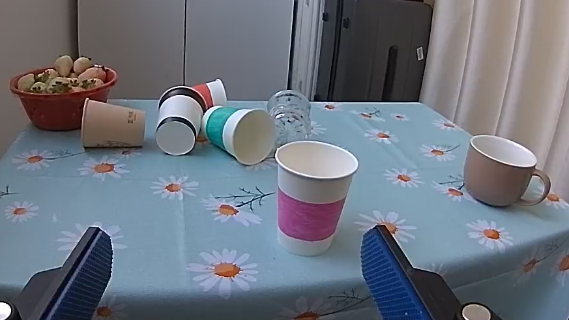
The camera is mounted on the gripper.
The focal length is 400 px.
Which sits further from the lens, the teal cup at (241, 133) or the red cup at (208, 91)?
the red cup
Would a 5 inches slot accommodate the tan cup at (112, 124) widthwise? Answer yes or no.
yes
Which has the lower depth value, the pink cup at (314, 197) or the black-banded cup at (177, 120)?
the pink cup
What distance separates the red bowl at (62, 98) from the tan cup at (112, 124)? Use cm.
9.7 centimetres
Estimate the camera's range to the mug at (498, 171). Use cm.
41.9 centimetres
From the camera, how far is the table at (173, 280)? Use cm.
32.4 centimetres
